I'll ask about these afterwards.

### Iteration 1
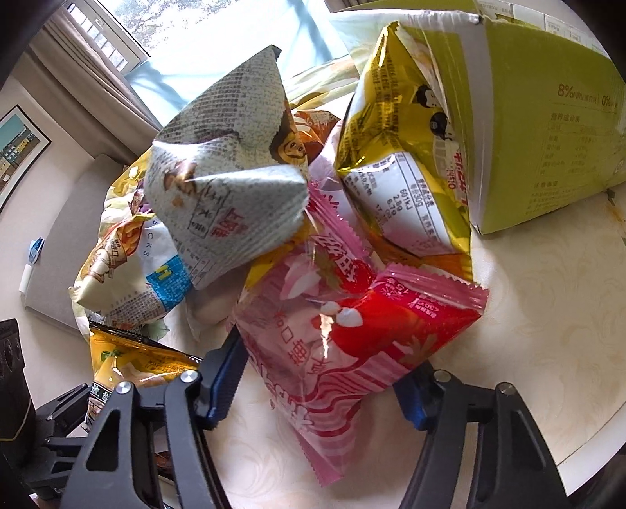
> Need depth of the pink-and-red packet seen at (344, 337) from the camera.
approx. 0.075 m
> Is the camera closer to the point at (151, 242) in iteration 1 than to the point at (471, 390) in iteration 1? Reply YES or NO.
NO
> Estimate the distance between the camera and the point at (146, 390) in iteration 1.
approx. 0.068 m

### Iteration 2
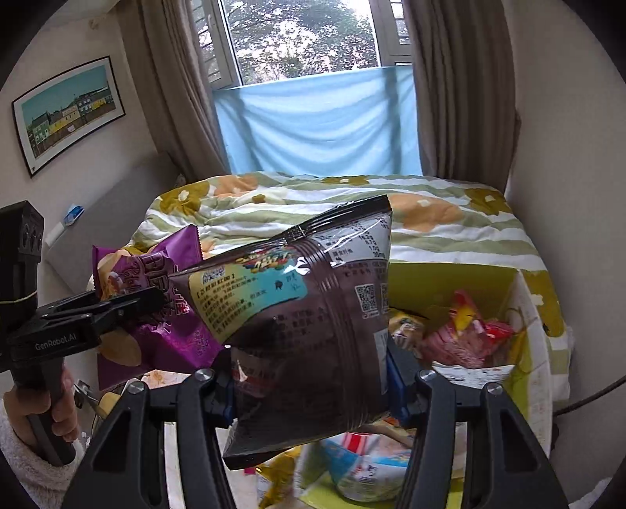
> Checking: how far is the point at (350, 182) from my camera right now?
approx. 1.071 m
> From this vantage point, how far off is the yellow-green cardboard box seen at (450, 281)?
approx. 0.281 m
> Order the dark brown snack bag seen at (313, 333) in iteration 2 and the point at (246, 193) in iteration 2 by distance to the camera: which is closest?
the dark brown snack bag seen at (313, 333) in iteration 2
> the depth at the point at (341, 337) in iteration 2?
approx. 0.078 m
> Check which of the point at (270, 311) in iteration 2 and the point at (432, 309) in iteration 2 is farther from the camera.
the point at (432, 309) in iteration 2
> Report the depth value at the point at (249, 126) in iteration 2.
approx. 1.241 m
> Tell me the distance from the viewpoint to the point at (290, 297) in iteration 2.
approx. 0.076 m
